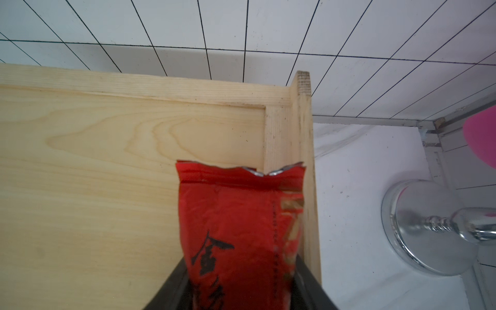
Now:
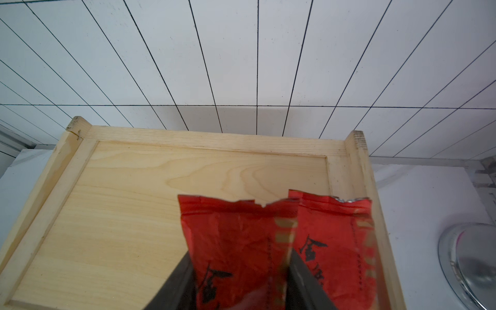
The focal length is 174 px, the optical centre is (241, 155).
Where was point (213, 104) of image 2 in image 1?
[150, 44]
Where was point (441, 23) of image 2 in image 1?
out of view
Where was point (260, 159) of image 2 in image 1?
[181, 110]
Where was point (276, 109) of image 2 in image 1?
[230, 55]
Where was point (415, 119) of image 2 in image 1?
[381, 73]
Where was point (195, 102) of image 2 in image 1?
[125, 40]
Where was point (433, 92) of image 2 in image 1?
[402, 38]
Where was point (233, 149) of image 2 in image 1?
[146, 96]
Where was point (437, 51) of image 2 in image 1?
out of view
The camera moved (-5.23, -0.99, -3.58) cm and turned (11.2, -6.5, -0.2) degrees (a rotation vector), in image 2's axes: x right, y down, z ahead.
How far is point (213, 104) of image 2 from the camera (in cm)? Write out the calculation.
Same point in image 1: (150, 44)
Lens distortion: small, but non-square pixels can throw off triangulation
Depth ≈ 34.1 cm
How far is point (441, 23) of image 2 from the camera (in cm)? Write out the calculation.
Same point in image 1: out of view, so can't triangulate
Depth ≈ 20.3 cm
